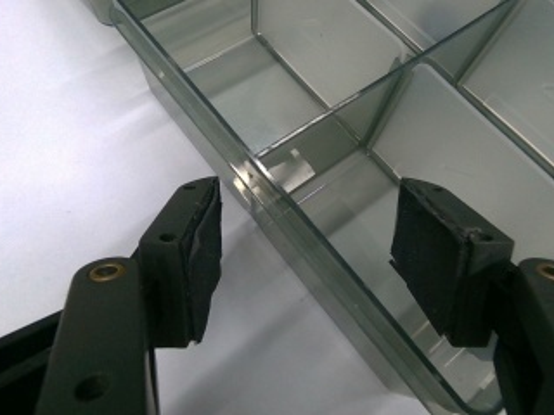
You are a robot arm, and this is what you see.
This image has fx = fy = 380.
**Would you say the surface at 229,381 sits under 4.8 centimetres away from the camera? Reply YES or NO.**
NO

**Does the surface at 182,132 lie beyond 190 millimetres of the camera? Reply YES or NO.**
NO

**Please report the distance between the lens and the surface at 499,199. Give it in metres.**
0.092 metres

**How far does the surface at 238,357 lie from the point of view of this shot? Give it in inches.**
4.1 inches

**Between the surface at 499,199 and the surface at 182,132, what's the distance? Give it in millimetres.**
99 millimetres

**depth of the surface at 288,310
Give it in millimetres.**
109 millimetres

